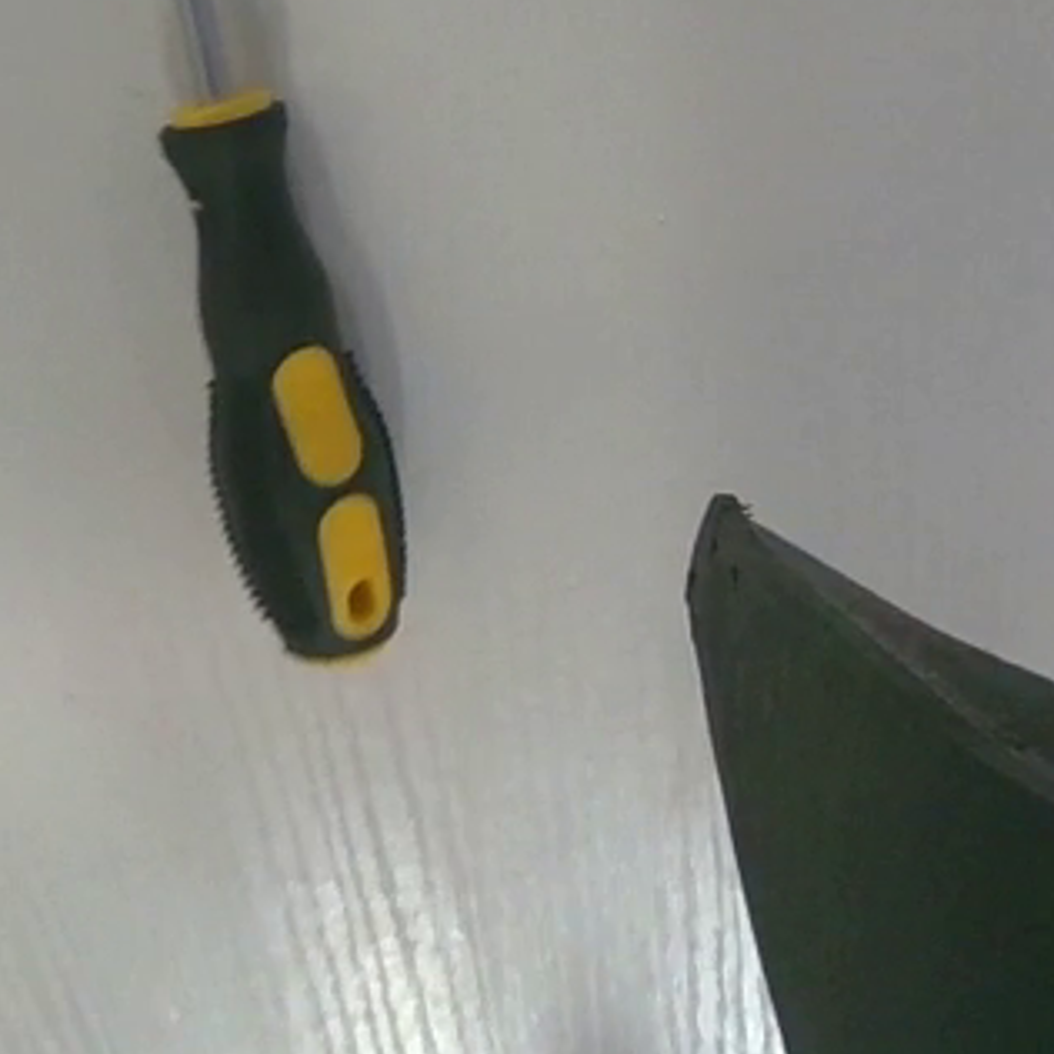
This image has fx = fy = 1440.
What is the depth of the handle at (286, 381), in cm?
20.5
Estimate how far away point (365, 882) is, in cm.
25.3
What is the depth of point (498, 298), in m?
0.204
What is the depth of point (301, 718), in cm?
23.8
